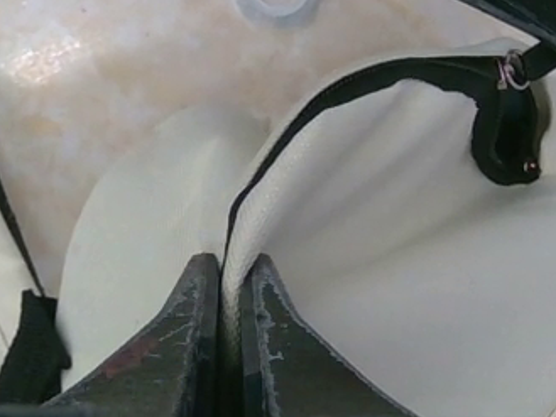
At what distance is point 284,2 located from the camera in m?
0.43

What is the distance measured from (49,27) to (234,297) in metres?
0.34

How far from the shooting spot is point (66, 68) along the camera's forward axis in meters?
0.41

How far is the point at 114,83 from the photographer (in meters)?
0.41

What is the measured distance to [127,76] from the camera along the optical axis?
0.41 meters

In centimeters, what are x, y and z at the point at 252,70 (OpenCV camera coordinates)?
(-1.5, -8.1, 42.1)

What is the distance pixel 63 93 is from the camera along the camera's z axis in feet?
1.33

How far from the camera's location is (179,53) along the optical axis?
0.42 meters

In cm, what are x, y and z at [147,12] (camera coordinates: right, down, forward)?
(-7.7, -11.5, 42.1)

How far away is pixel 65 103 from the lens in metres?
0.40

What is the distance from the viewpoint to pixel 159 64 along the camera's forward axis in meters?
0.41

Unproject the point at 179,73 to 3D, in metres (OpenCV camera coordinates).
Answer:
(-0.057, -0.078, 0.416)

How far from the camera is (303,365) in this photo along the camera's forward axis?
0.300ft

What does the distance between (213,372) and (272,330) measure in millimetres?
10
